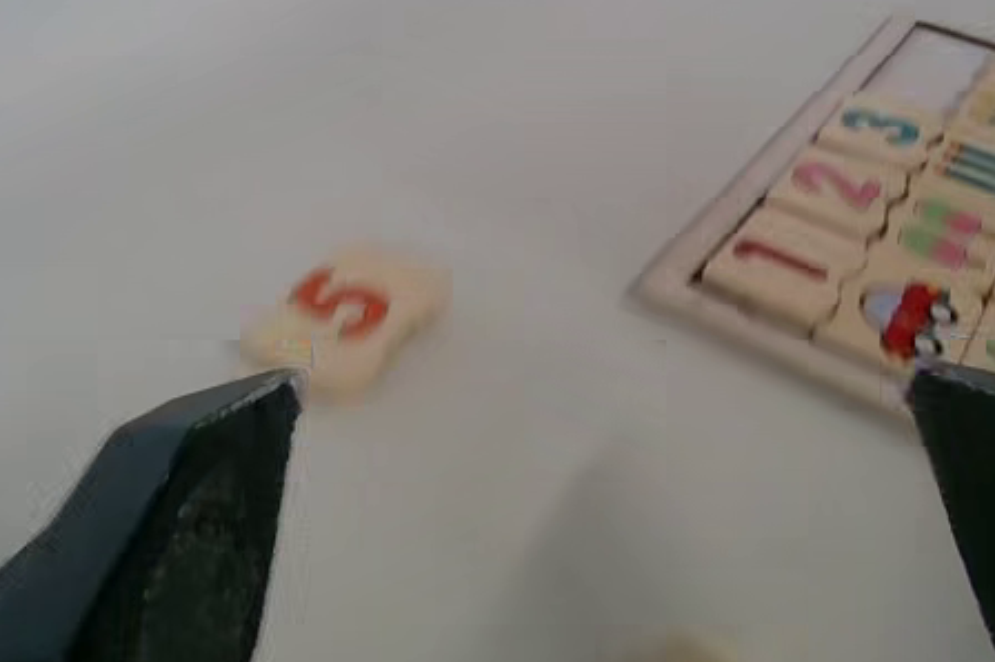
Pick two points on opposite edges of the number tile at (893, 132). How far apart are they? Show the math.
Real span ≈ 2.7 cm
Edges: (833, 117), (932, 143)
Span in the image = √((932 − 833)² + (143 − 117)²) = 102 px
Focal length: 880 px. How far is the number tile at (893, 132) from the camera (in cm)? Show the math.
Distance = focal length × real span / span in the image = 880 × 2.7 / 102 = 23.3 cm
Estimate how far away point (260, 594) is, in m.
0.083
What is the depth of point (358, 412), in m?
0.157
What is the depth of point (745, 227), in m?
0.205
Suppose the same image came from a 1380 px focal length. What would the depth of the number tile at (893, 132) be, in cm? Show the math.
Distance = focal length × real span / span in the image = 1380 × 2.7 / 102 = 36.5 cm
